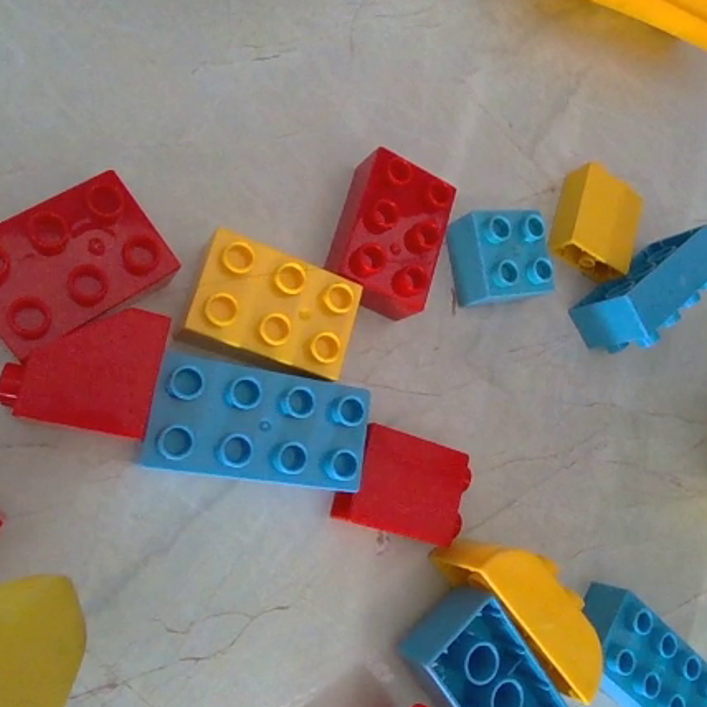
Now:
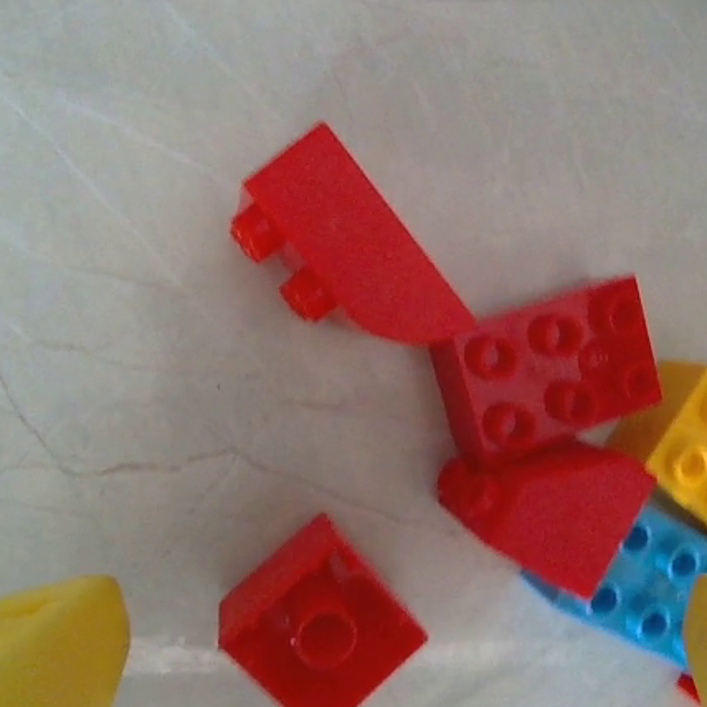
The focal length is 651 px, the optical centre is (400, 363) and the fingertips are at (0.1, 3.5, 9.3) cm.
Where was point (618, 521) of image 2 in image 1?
[145, 365]
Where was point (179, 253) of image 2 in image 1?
out of view
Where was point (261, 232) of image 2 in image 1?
out of view
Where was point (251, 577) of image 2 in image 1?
out of view
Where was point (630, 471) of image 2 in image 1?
[140, 319]
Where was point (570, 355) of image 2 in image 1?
[65, 245]
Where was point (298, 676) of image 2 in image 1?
out of view
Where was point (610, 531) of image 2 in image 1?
[141, 376]
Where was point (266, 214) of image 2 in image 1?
out of view
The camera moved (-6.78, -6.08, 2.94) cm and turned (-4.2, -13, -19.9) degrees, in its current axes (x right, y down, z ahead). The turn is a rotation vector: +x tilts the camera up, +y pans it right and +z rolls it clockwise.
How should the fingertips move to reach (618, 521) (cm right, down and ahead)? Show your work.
Match in image 1: (145, 365)
Lens distortion: small
Corrected for the turn = (145, 365) rotated by (4.2, 13, 19.9) degrees = (322, 261)
Shift in x = 322 - 618 = -296 px
Pixels from centre = 322 - 400 = -78 px
Depth = (focal length * move right - pixels from centre * move ahead) / shift = (651 * (-6.78) - (-78) * 2.94) / (-296) = (-4413.78 - (-229.32)) / (-296) = -4184.46 / (-296) = 14.1 cm
Right of the camera = (x - centre x) * depth / focal length = (618 - 400) * 14.1 / 651 = 4.7 cm
Down from the camera = (y - centre y) * depth / focal length = (521 - 363) * 14.1 / 651 = 3.4 cm
Offset = (right, down, depth) - fingertips = (4.7, 3.4, 14.1) - (0.1, 3.5, 9.3) = (4.6, -0.1, 4.8) cm
Is that point where the fingertips would close? no
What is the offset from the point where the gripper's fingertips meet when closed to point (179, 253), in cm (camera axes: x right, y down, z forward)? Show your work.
Match in image 1: out of view, so can't triangulate
Depth by eye ≈ 14.1 cm
Right of the camera = (x - centre x) * depth / focal length = (179 - 400) * 14.1 / 651 = -4.8 cm
Down from the camera = (y - centre y) * depth / focal length = (253 - 363) * 14.1 / 651 = -2.4 cm
Offset = (right, down, depth) - fingertips = (-4.8, -2.4, 14.1) - (0.1, 3.5, 9.3) = (-4.9, -5.9, 4.8) cm
Is that point where the fingertips would close? no
